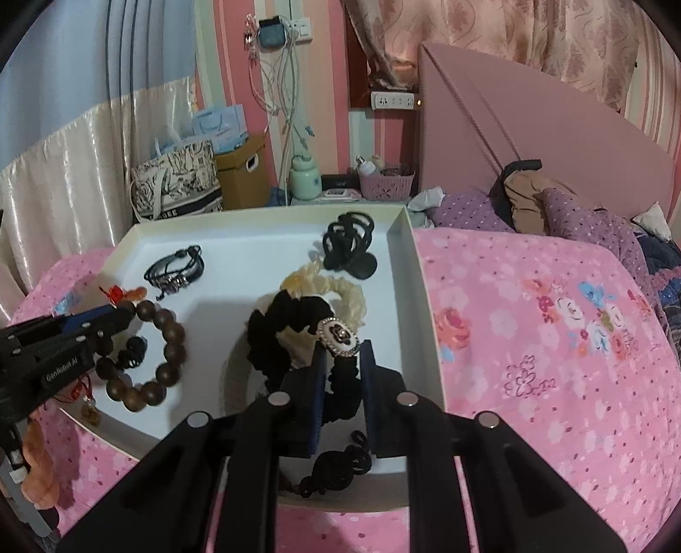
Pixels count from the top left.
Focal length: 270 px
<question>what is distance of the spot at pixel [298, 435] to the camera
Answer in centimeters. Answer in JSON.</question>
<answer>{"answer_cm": 6.5}</answer>
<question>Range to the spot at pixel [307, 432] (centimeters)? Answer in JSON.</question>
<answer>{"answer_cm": 6.6}</answer>
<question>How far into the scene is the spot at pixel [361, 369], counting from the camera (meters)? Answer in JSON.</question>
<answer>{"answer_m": 0.099}</answer>
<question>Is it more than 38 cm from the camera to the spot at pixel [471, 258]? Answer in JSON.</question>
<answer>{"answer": false}</answer>
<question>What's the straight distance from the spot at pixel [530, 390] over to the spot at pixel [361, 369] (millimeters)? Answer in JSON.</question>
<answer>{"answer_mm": 139}</answer>
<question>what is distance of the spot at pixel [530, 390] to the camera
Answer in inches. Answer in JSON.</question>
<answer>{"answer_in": 5.5}</answer>
